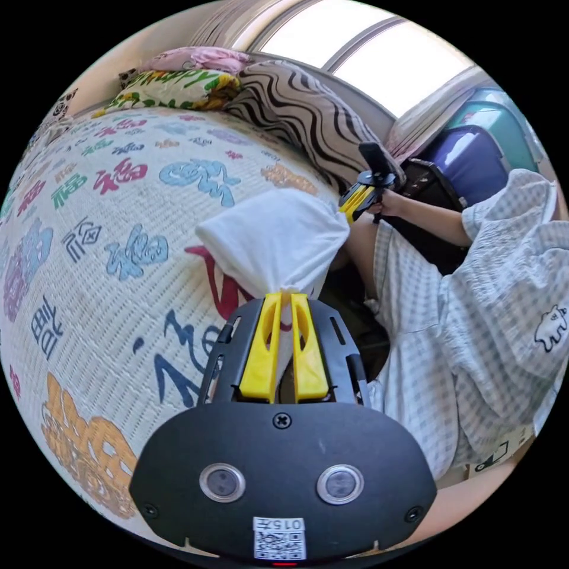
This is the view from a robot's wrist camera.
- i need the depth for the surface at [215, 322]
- The camera is separated from the surface at [215, 322] by 15.7 cm.
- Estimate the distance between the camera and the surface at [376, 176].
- In this image, the depth of the surface at [376, 176] is roughly 28.4 cm.
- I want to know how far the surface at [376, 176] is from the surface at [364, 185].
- The real-world distance between the surface at [376, 176] and the surface at [364, 185] is approximately 4.2 cm.
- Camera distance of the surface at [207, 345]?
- In this image, the depth of the surface at [207, 345] is roughly 14.3 cm.
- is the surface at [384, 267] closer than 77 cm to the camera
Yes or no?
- yes
